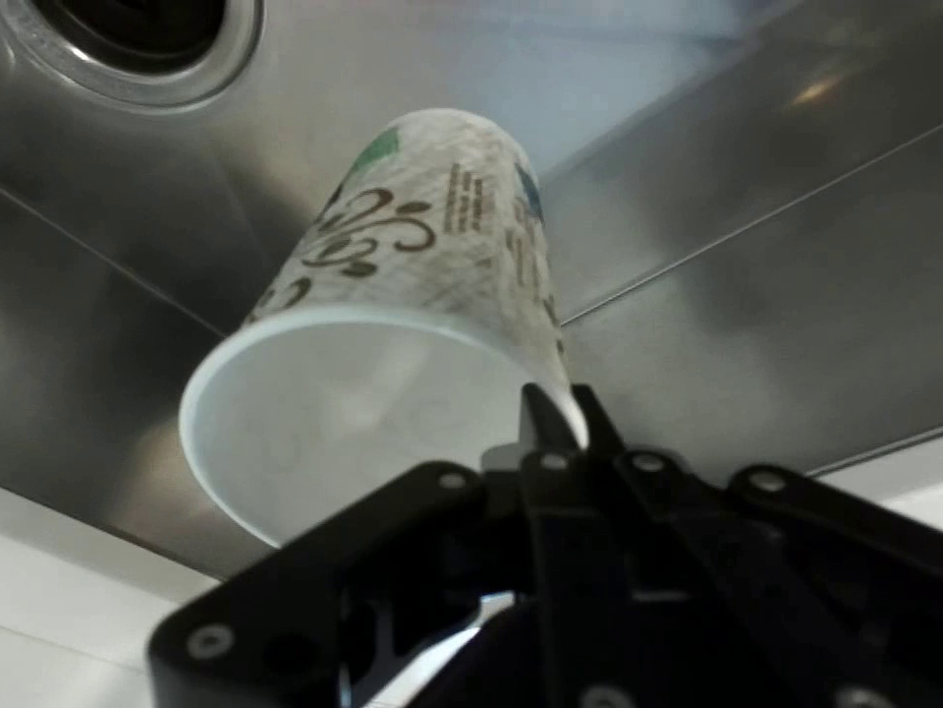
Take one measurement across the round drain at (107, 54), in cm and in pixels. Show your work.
True span: about 10.1 cm
Opposite edges: (29, 54), (251, 54)
Span in the image = 251 - 29 = 222 px
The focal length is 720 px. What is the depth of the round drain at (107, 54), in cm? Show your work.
Distance from the camera = focal length * true span / span in the image = 720 * 10.1 / 222 = 32.8 cm
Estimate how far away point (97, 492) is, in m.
0.44
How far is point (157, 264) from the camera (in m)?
0.41
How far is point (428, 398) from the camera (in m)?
0.22
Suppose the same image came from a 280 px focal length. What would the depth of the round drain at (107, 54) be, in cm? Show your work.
Distance from the camera = focal length * true span / span in the image = 280 * 10.1 / 222 = 12.7 cm
